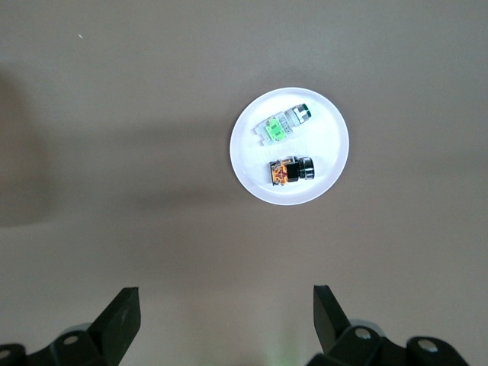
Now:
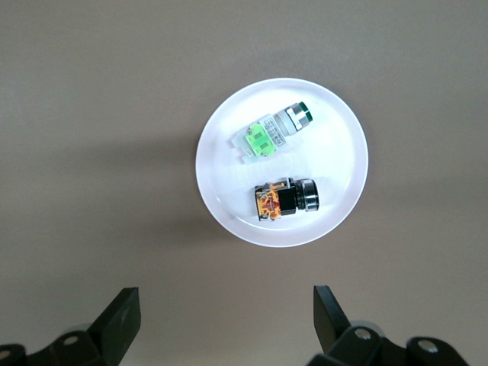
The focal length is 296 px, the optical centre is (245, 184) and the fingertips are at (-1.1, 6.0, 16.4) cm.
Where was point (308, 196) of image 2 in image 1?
[307, 169]
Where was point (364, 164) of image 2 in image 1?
[346, 147]
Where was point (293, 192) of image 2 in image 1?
[296, 166]
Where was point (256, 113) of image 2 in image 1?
[272, 111]
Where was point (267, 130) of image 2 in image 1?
[280, 123]
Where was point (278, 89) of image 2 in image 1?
[288, 94]
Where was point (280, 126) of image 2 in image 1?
[289, 120]
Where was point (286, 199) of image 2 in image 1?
[292, 170]
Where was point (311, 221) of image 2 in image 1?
[309, 187]
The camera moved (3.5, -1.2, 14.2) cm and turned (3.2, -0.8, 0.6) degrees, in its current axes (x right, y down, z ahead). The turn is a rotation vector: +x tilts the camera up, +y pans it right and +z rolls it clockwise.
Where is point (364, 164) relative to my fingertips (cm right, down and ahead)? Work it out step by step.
Same point in image 1: (346, 147)
Lens distortion: small
With the camera's turn undone = (346, 147) rotated by (-3.2, 0.8, -0.6) degrees = (350, 162)
Shift in x = 350 - 364 = -14 px
Pixels from centre = 350 - 245 = 105 px
Depth = (focal length * move right - pixels from centre * move ahead) / shift = (296 * 3.5 - 105 * 14.2) / (-14) = (1036 - 1491) / (-14) = -455 / (-14) = 32.5 cm
Right of the camera = (x - centre x) * depth / focal length = (364 - 245) * 32.5 / 296 = 13.1 cm
Down from the camera = (y - centre y) * depth / focal length = (164 - 184) * 32.5 / 296 = -2.2 cm
Offset = (right, down, depth) - fingertips = (13.1, -2.2, 32.5) - (-1.1, 6.0, 16.4) = (14.2, -8.2, 16.1) cm
Between the fingers? no
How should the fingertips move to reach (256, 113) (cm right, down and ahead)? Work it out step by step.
Same point in image 1: (272, 111)
Lens distortion: small
With the camera's turn undone = (272, 111) rotated by (-3.2, 0.8, -0.6) degrees = (275, 128)
Shift in x = 275 - 256 = 19 px
Pixels from centre = 275 - 245 = 30 px
Depth = (focal length * move right - pixels from centre * move ahead) / shift = (296 * 3.5 - 30 * 14.2) / 19 = (1036 - 426) / 19 = 610 / 19 = 32.1 cm
Right of the camera = (x - centre x) * depth / focal length = (256 - 245) * 32.1 / 296 = 1.2 cm
Down from the camera = (y - centre y) * depth / focal length = (113 - 184) * 32.1 / 296 = -7.7 cm
Offset = (right, down, depth) - fingertips = (1.2, -7.7, 32.1) - (-1.1, 6.0, 16.4) = (2.3, -13.7, 15.7) cm
Between the fingers? no
